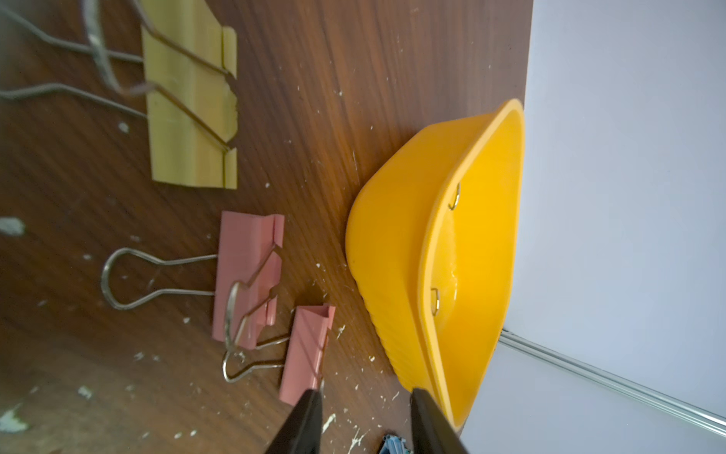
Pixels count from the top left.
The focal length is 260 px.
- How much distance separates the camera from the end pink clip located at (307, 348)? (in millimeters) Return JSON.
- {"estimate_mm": 138}
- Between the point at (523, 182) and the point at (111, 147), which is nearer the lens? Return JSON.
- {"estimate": "point at (111, 147)"}
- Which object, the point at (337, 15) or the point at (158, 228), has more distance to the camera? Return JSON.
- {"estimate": "point at (337, 15)"}
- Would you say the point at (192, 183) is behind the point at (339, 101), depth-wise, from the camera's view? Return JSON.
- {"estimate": false}
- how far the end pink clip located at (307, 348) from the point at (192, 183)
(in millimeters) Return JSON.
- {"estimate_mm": 97}
